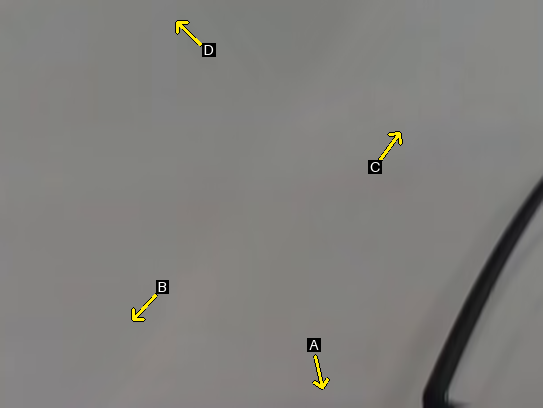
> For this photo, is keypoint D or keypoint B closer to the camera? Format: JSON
{"estimate": "keypoint B"}
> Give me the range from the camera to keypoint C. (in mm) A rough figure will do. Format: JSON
{"estimate_mm": 403}
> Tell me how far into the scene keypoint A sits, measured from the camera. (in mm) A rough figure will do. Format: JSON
{"estimate_mm": 340}
